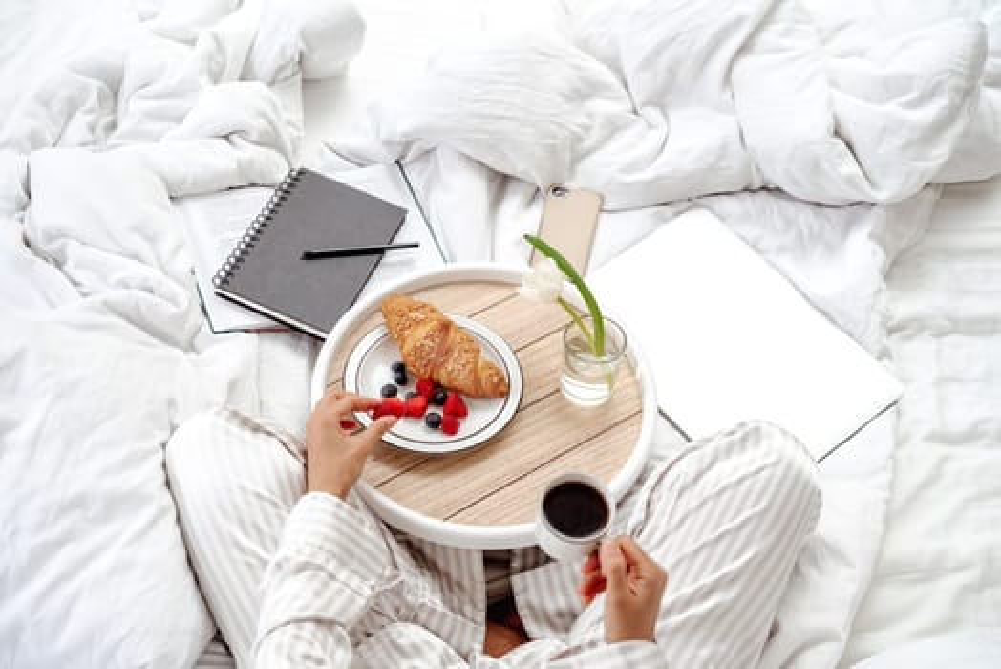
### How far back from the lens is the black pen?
5.6 feet.

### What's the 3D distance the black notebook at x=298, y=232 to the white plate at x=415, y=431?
1.2 feet.

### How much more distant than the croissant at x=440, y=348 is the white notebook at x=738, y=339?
0.8 feet.

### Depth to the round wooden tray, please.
4.9 feet.

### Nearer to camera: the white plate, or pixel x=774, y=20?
The white plate.

